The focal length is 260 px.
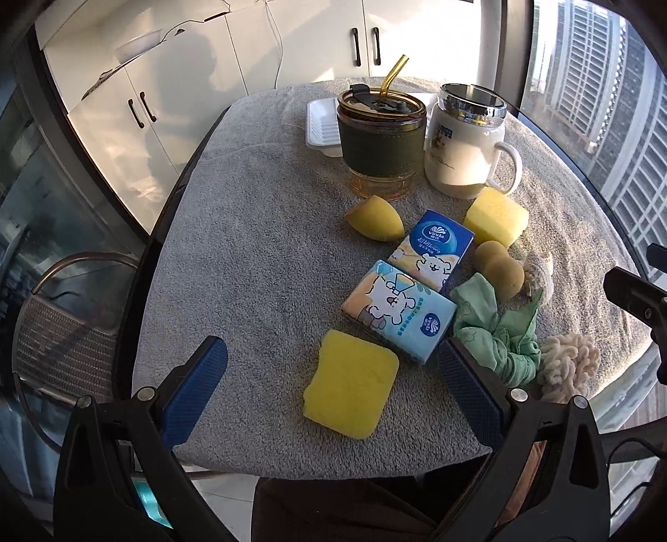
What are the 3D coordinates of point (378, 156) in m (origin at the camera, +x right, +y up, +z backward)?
(0.043, 0.101, -0.219)

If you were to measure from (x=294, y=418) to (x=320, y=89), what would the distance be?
2.161 feet

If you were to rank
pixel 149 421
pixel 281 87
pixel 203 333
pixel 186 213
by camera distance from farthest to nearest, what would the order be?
pixel 281 87 → pixel 186 213 → pixel 203 333 → pixel 149 421

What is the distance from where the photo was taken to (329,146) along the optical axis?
30.1 centimetres

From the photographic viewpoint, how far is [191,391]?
74 mm

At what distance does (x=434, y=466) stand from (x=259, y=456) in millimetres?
131

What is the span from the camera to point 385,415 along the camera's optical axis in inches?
6.37

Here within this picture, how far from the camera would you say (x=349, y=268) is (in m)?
0.235

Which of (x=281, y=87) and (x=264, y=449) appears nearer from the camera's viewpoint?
(x=264, y=449)

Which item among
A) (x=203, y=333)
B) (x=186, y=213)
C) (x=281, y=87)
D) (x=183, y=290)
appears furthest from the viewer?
(x=281, y=87)

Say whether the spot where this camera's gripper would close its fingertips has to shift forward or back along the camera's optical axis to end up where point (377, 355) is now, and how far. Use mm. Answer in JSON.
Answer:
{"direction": "forward", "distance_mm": 34}

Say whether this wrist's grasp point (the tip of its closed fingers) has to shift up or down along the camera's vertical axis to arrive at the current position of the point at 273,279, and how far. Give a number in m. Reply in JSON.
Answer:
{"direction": "up", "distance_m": 0.023}

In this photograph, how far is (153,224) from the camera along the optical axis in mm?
1066

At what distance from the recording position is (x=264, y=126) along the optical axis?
17.17 inches

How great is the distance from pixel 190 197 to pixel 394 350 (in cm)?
34.5

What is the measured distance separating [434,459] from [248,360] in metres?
0.168

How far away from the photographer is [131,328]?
233 mm

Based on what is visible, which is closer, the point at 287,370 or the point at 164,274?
the point at 287,370

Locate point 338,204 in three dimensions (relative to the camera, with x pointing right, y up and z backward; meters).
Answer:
(0.008, 0.070, -0.283)

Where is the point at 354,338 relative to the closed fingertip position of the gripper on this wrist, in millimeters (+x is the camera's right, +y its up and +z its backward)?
(17, -15, -43)

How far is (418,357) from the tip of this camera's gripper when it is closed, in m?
0.072

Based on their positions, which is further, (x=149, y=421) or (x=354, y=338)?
(x=354, y=338)

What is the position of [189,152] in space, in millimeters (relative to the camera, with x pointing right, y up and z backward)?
(-529, 424, -786)

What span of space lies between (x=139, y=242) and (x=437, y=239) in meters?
1.408

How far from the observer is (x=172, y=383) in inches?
2.74

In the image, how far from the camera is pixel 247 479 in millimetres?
145

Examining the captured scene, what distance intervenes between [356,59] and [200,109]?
1.700 ft
